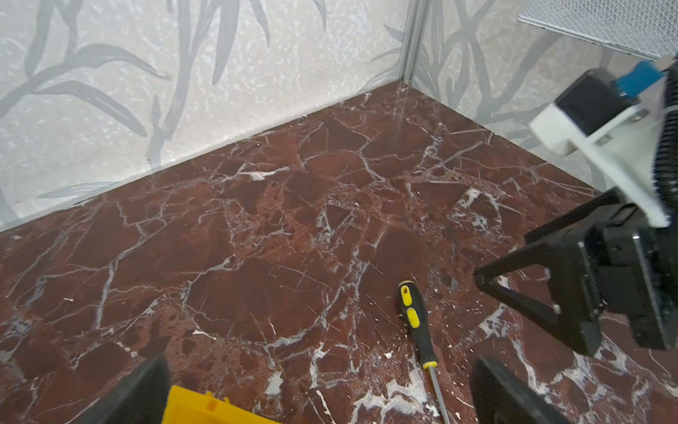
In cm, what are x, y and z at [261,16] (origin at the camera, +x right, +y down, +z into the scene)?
(-12.9, -30.3, 49.9)

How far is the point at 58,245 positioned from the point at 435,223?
507mm

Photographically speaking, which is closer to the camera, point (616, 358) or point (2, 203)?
point (616, 358)

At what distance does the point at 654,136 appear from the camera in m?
0.19

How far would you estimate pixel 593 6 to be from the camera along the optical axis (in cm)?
41.7

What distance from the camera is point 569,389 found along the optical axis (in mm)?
330

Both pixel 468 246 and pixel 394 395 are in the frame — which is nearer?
pixel 394 395

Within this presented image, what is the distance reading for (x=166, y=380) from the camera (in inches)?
3.73

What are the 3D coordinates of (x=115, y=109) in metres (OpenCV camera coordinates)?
(-0.331, -0.141, 0.435)

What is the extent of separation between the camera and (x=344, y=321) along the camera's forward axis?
1.164 ft

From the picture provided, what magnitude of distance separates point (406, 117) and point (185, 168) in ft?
1.41

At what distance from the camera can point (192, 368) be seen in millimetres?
310

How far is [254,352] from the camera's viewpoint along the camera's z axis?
0.33 m

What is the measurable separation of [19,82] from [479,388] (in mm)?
541

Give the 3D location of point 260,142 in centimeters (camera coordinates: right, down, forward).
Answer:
(-14.4, -11.8, 55.2)

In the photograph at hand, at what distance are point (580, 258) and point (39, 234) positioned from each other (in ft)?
1.89

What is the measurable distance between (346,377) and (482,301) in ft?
0.60

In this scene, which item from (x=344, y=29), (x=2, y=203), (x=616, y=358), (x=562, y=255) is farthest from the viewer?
(x=344, y=29)

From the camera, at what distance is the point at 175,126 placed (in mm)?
505

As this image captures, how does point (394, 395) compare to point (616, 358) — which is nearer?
point (394, 395)

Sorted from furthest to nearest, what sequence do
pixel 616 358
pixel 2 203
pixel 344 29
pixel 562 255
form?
pixel 344 29 > pixel 2 203 > pixel 616 358 > pixel 562 255

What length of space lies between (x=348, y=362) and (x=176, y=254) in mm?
246

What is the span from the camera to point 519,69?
23.82 inches
